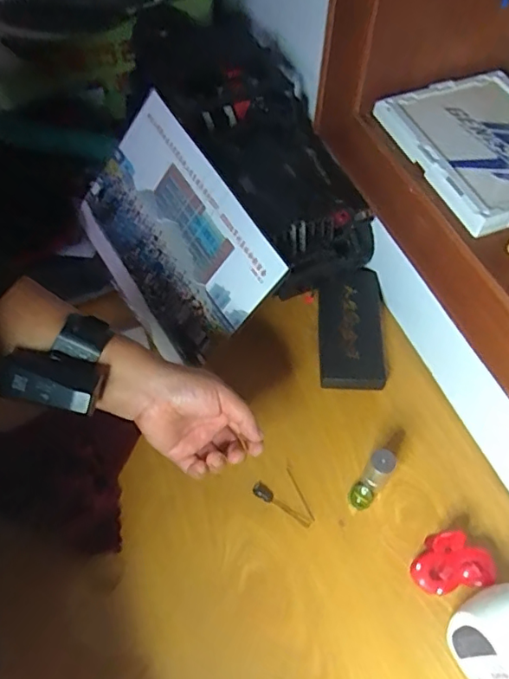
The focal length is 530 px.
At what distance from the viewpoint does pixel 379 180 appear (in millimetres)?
589

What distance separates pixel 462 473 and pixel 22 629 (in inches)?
18.57

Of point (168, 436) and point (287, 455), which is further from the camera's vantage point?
point (287, 455)

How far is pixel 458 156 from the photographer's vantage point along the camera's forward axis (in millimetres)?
526

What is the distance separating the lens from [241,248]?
571mm

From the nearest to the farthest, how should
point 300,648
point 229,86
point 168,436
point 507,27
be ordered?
point 168,436, point 300,648, point 507,27, point 229,86

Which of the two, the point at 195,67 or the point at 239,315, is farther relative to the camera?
the point at 195,67

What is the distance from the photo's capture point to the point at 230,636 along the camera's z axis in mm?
507

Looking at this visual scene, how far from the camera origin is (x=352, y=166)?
644 millimetres

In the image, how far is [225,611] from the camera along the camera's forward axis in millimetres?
519

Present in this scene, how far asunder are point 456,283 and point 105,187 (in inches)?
18.34

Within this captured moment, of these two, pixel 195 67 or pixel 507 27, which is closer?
pixel 507 27

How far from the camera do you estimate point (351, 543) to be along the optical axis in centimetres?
55.2

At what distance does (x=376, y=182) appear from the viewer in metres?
0.600

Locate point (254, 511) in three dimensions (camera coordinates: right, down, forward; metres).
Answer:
(0.000, 0.184, 0.568)

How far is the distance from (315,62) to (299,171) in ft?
0.557

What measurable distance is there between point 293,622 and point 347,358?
293mm

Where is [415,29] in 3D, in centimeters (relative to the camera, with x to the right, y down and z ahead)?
(21.9, -42.4, 72.6)

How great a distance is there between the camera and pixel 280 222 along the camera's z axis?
0.611 metres

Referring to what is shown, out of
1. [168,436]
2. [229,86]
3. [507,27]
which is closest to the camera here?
[168,436]

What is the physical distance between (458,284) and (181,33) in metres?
0.543

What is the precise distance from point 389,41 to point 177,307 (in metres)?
0.518

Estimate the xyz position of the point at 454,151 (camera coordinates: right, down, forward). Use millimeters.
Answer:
(202, -189, 535)
